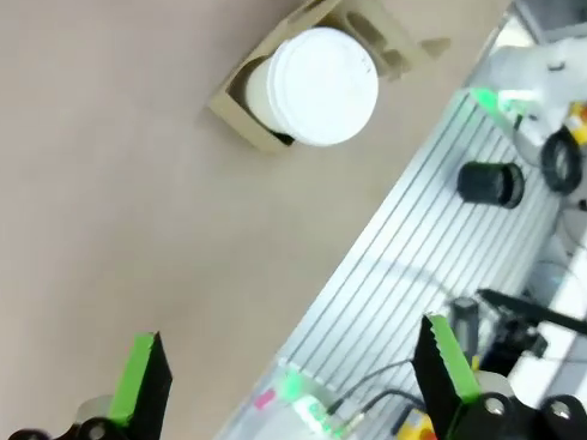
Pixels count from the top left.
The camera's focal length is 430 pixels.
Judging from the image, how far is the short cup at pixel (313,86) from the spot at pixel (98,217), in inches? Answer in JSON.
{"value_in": 10.6}

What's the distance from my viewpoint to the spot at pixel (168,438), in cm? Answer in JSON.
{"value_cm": 48.3}

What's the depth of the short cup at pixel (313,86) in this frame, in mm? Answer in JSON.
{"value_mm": 312}

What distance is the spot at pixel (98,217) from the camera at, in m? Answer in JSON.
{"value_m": 0.431}

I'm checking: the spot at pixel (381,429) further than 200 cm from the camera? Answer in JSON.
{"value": false}

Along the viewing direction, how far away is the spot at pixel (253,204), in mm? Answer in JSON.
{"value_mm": 492}

